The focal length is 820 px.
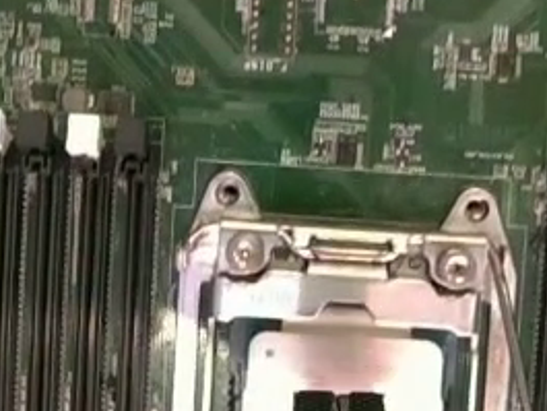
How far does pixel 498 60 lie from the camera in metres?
0.179

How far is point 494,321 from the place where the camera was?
186mm

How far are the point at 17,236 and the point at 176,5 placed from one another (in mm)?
63

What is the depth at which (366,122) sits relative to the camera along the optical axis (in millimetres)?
183

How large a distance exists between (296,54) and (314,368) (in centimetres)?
6.9

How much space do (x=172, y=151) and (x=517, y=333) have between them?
3.43 inches

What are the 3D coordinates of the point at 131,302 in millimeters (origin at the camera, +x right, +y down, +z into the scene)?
(-32, 21, 189)

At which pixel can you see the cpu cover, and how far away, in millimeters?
(341, 302), 181 millimeters

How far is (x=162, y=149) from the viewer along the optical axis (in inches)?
7.30

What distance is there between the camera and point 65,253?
0.188 meters

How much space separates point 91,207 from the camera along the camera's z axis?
0.607 feet

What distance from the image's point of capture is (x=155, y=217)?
187mm

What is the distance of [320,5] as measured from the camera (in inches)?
7.08

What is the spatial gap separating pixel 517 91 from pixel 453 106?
0.048 feet

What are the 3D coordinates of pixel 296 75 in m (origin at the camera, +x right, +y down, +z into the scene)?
(0.005, -0.029, 0.182)

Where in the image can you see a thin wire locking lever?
[521, 383]
